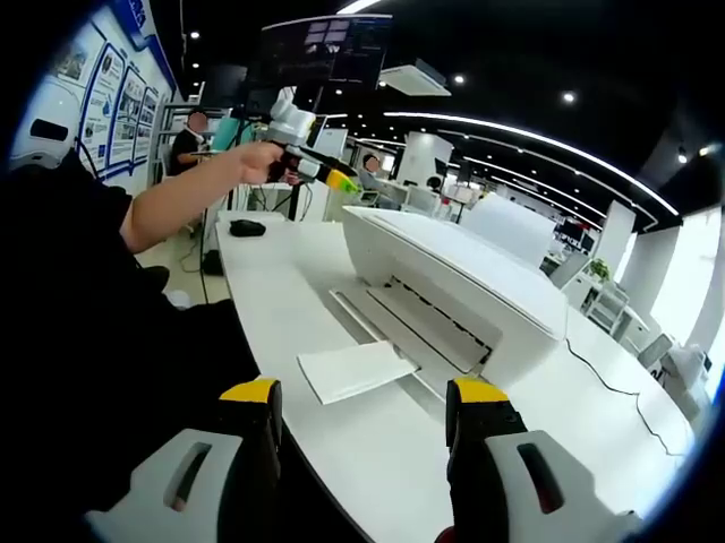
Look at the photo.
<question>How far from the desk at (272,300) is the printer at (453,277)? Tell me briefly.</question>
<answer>Looks like 273 millimeters.</answer>
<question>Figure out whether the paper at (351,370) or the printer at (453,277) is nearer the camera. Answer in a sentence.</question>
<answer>The paper is nearer the lens.</answer>
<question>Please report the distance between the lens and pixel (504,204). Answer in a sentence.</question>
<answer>It's about 519 millimeters away.</answer>
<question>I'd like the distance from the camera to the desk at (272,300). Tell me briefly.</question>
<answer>About 363 millimeters.</answer>
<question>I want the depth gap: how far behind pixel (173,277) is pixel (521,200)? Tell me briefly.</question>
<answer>Around 3359 millimeters, I think.</answer>
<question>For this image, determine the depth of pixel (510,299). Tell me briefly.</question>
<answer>Roughly 226 millimeters from the viewpoint.</answer>
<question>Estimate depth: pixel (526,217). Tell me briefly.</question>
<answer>474 millimeters, roughly.</answer>
